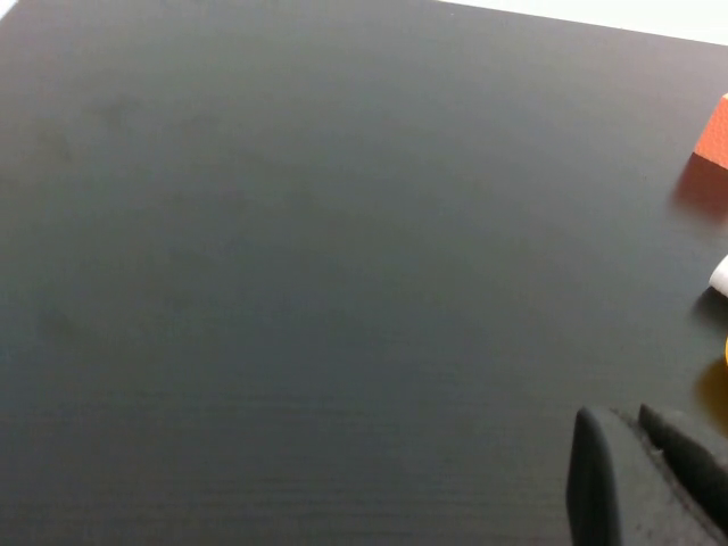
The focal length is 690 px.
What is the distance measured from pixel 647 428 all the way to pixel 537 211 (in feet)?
0.762

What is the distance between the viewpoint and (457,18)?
0.530 meters

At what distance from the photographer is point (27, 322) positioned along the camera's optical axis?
0.223 metres

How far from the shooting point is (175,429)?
20.1 centimetres

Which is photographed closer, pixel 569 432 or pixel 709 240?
pixel 569 432

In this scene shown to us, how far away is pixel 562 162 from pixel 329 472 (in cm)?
23.8

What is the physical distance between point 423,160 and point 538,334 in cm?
12.5

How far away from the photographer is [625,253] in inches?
12.23

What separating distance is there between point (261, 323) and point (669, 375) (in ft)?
0.486

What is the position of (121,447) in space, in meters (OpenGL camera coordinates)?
(-0.068, -0.047, -0.194)

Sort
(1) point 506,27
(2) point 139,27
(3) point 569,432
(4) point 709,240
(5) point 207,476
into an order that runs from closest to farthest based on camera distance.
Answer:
(5) point 207,476 < (3) point 569,432 < (4) point 709,240 < (2) point 139,27 < (1) point 506,27

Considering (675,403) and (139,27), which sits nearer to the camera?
(675,403)

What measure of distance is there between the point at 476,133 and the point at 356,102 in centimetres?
6.8

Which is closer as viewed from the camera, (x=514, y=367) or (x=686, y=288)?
(x=514, y=367)

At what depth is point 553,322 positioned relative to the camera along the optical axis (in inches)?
10.46

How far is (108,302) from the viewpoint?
23.6 centimetres

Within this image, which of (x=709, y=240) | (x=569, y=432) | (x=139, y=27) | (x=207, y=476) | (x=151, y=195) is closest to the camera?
(x=207, y=476)

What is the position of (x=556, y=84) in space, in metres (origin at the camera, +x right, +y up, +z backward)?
(0.124, 0.128, -0.456)

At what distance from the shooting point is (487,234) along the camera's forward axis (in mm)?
304

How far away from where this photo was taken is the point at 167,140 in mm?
323

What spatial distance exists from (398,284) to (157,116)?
156mm

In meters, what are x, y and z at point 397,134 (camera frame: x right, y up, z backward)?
(0.016, 0.077, -0.365)

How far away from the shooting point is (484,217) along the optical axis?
1.032ft
